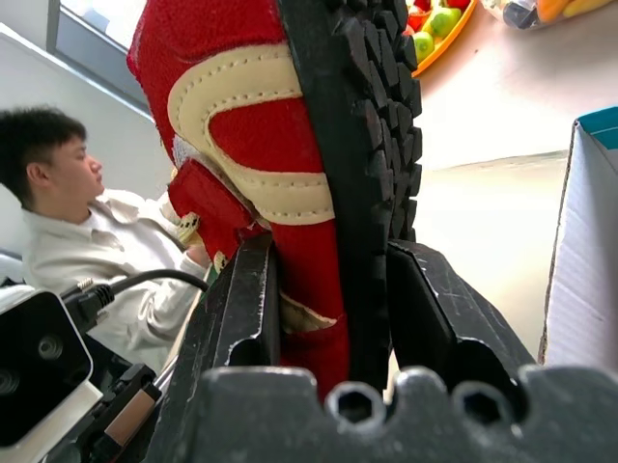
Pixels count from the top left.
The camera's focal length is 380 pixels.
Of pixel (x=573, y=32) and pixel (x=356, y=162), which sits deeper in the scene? Pixel (x=573, y=32)
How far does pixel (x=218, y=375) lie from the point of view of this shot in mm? Roughly 50 millimeters
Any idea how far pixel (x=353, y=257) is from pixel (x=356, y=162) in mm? Roughly 20 millimeters
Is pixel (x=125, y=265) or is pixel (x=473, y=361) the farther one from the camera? Pixel (x=125, y=265)
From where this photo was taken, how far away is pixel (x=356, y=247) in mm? Roughly 77 millimeters
